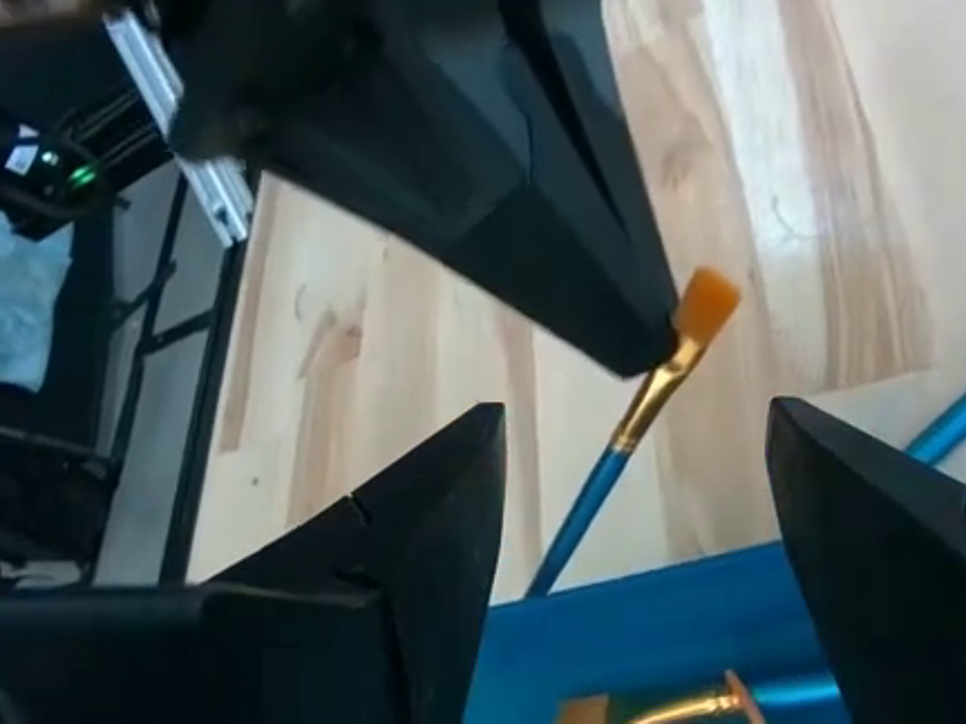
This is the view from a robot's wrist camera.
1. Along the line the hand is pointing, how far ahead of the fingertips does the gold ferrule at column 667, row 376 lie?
1.0cm
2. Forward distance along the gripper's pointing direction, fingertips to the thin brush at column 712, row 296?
0.6cm
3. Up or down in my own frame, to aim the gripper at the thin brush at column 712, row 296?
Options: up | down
up
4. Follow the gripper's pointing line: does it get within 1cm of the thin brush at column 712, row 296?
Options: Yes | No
No
